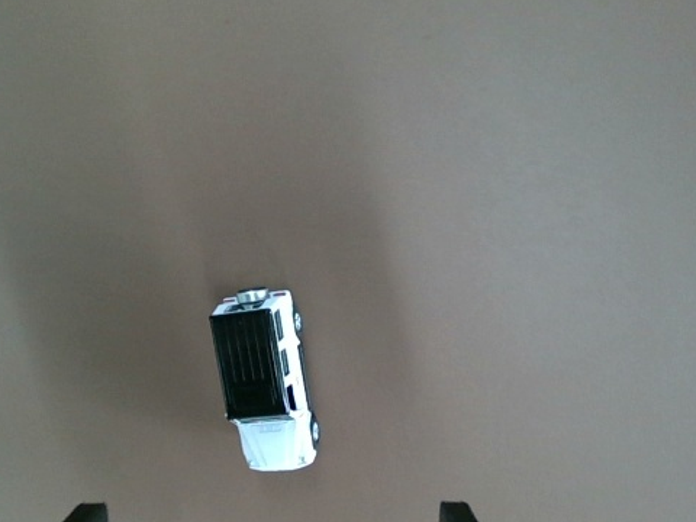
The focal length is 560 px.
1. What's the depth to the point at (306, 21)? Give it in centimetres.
37.7 centimetres
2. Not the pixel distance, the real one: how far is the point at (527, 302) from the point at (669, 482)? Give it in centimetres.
15.1 centimetres
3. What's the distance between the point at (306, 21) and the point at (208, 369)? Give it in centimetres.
25.1 centimetres
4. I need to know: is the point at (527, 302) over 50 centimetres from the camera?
no
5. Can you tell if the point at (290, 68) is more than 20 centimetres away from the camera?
yes
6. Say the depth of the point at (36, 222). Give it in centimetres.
41.5 centimetres
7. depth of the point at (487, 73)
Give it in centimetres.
36.5 centimetres
